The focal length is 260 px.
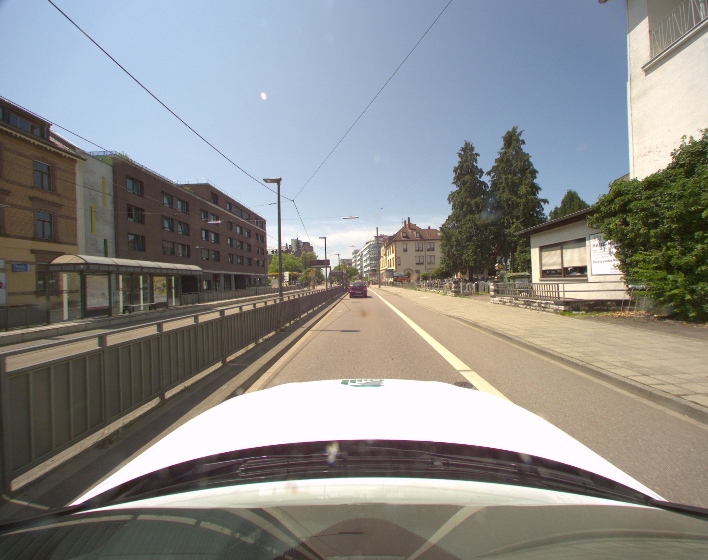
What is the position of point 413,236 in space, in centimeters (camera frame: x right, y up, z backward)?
(1407, 1053, -6807)

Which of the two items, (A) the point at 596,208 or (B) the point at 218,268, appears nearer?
(A) the point at 596,208

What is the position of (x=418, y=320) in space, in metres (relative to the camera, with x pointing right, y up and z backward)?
(2.14, -1.50, -9.60)

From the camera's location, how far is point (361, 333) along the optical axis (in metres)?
7.37

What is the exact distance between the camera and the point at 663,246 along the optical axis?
698 cm

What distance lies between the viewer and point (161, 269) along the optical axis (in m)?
15.7

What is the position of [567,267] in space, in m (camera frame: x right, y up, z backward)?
(8.82, 0.44, -11.19)

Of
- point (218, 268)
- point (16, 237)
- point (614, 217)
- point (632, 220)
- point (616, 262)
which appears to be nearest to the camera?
point (632, 220)

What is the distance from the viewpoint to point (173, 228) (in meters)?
33.2

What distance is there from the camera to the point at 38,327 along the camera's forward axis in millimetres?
9354

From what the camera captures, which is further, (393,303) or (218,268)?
(218,268)

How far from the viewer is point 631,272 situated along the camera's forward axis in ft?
25.9

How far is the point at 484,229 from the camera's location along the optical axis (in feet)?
88.7

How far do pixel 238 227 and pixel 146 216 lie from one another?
22.5m

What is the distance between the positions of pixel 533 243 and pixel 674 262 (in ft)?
21.6

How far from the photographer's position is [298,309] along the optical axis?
968 cm

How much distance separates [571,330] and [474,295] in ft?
40.8

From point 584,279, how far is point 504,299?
10.1 feet

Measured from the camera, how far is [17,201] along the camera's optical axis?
1818 centimetres

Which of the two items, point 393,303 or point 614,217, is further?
point 393,303

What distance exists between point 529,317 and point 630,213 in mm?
4023

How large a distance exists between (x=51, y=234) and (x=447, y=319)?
2938 cm

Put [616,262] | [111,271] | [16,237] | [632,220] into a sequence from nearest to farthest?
[632,220] < [616,262] < [111,271] < [16,237]
